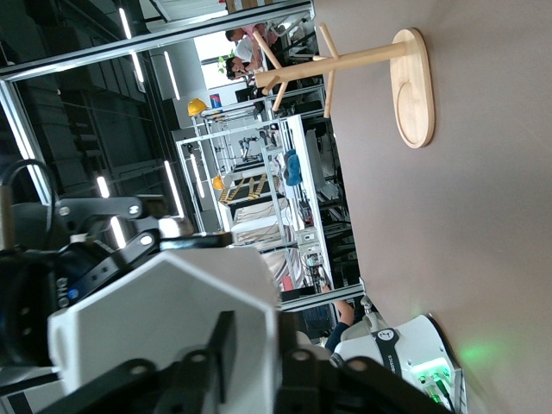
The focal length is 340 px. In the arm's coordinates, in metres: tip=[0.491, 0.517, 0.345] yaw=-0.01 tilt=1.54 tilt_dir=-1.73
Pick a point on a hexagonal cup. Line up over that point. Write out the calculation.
Hexagonal cup: pixel (164, 320)
Where the gripper would land: (256, 329)
Error right in the image ≈ -0.013 m
Error up in the image ≈ -0.003 m
Image right, in the arm's axes = (cos(yaw), sin(yaw)) = (cos(-0.01), sin(-0.01)) = (1.000, -0.010)
Image up, in the arm's axes = (-sin(yaw), cos(yaw)) = (0.010, 1.000)
Move = error right × image right + error up × image up = -0.013 × (1.000, -0.010) + (-0.003) × (0.010, 1.000) = (-0.013, -0.003) m
New position = tip + move = (0.491, 0.517) + (-0.013, -0.003) = (0.478, 0.514) m
Length of the move = √((-0.013)² + (-0.003)²) = 0.013 m
Lined up before moving (within 0.02 m)? 0.013 < 0.02, so yes
